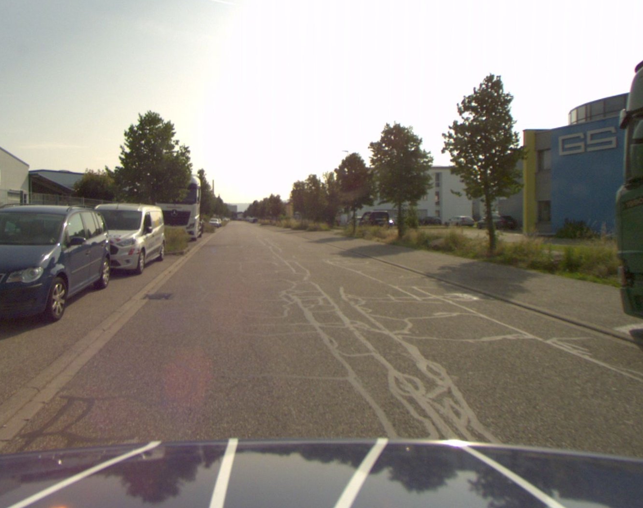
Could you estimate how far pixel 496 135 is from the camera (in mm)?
15118

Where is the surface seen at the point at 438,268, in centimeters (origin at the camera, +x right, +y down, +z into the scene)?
(325, 37, 1412)

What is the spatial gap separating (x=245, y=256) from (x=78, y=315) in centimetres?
1044

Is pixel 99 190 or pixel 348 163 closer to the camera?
pixel 99 190

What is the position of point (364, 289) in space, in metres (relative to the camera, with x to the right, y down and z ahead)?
(0.81, 0.76, 10.27)

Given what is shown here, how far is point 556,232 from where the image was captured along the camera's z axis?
31090 millimetres

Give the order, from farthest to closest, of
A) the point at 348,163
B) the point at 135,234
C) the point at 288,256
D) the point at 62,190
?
the point at 62,190, the point at 348,163, the point at 288,256, the point at 135,234

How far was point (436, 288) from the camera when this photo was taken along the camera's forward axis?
11004mm

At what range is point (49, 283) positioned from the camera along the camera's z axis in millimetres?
5324

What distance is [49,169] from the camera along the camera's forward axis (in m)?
58.7

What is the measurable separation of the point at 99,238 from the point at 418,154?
17.0 meters

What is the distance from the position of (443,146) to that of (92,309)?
13.0m

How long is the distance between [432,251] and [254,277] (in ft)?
29.5

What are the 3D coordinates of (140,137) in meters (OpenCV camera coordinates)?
(-7.21, -4.56, 16.05)

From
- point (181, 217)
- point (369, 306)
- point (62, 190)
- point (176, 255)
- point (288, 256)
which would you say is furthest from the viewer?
point (62, 190)

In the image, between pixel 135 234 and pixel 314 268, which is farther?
pixel 314 268

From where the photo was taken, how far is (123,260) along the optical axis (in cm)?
954

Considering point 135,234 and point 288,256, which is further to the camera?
point 288,256

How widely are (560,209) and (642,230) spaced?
26874 mm

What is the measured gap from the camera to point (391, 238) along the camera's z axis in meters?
24.0

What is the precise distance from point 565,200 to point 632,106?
2665 cm

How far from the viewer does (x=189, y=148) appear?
1658 centimetres

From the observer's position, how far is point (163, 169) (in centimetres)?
1603
